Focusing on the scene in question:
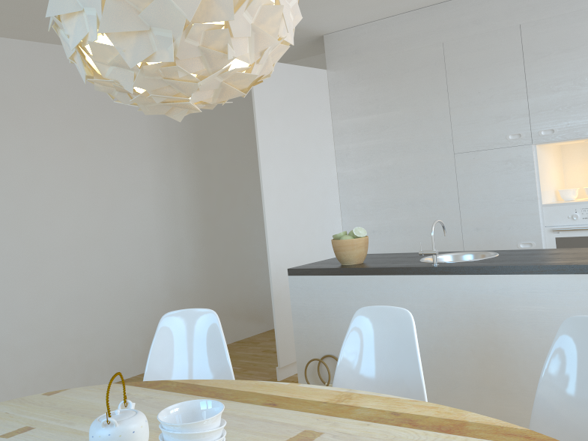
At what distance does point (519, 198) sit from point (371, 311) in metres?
2.53

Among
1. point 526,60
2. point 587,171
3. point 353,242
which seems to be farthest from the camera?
point 587,171

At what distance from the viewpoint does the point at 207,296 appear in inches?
247

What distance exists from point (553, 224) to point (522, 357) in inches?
75.2

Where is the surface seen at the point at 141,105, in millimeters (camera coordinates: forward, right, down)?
(1673, -382, -289)

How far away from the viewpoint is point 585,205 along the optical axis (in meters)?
4.41

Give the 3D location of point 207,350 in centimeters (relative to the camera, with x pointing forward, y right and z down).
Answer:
(293, -37, 56)

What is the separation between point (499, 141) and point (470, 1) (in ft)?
3.48

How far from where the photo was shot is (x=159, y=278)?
5.85 metres

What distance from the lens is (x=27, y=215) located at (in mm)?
4951

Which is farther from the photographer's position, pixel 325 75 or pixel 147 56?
pixel 325 75

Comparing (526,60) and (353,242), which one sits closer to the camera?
(353,242)

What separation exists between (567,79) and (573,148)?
0.75m

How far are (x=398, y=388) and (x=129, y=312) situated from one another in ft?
11.8

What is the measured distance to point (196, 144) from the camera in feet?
20.5

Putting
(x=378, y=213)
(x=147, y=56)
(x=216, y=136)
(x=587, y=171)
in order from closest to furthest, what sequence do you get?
(x=147, y=56)
(x=587, y=171)
(x=378, y=213)
(x=216, y=136)

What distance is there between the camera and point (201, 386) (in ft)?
7.68

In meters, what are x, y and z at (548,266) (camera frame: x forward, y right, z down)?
(2.80, 1.09, 0.20)

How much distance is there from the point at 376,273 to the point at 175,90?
6.53ft

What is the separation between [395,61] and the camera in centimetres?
519

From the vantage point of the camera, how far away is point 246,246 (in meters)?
6.71

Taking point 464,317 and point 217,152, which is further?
point 217,152

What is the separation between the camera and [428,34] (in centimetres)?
498
